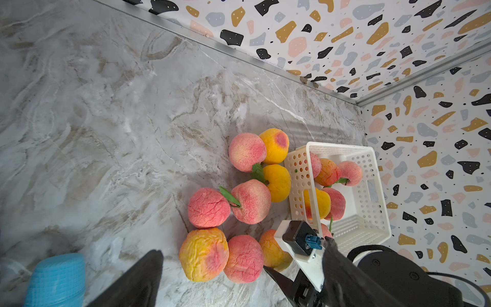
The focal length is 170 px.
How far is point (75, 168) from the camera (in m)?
0.22
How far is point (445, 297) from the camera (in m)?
0.14
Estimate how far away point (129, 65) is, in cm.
28.0
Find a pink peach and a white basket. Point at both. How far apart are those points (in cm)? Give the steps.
Pink peach: pixel (248, 147), depth ≈ 30.0 cm
White basket: pixel (364, 227), depth ≈ 58.9 cm
Offset across the image ≈ 47.0 cm
Depth offset = 58.9 − 30.0 = 28.9 cm
Distance = √(offset across the image² + depth offset²) = √(47.0² + 28.9²) = 55.2 cm
